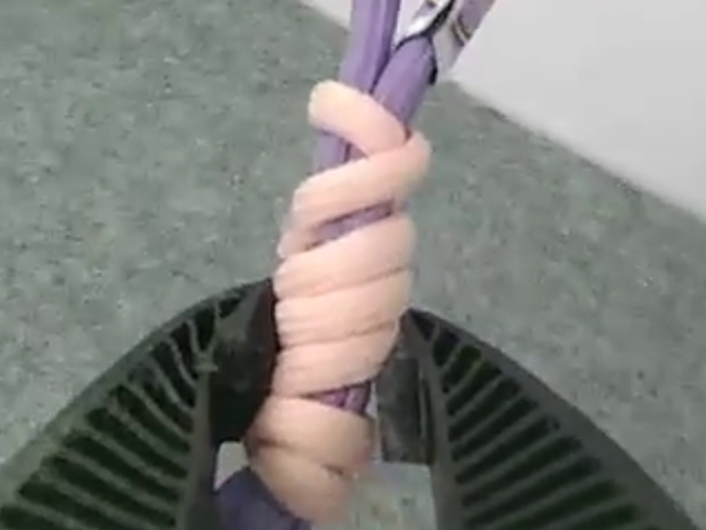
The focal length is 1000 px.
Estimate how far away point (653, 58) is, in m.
0.364
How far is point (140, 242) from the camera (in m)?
0.337
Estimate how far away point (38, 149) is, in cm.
35.1
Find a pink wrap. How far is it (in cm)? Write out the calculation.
Location: (340, 296)
Edge pixels: (277, 295), (402, 314)
Size in pixels = √((402 − 277)² + (314 − 295)²) = 126 px
Physical size ≈ 1.5 cm
Distance = focal length × physical size / size in pixels = 1000 × 1.5 / 126 = 11.9 cm
